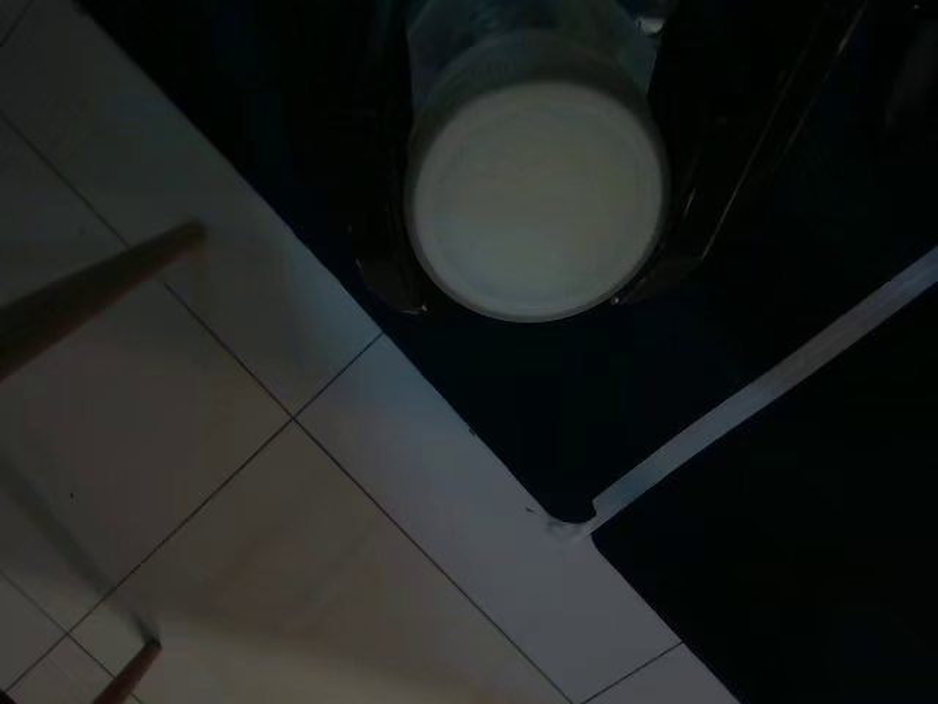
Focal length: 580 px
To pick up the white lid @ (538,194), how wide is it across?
1.2 inches.
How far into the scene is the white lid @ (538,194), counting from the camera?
2.9 inches.
